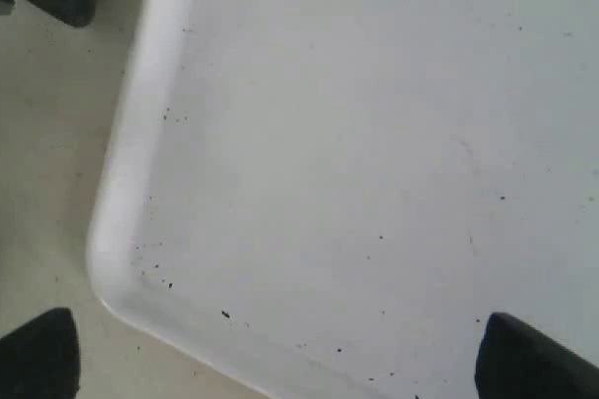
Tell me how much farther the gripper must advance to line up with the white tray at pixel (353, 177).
Approx. 8.2 centimetres.
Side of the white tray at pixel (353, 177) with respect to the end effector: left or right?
right
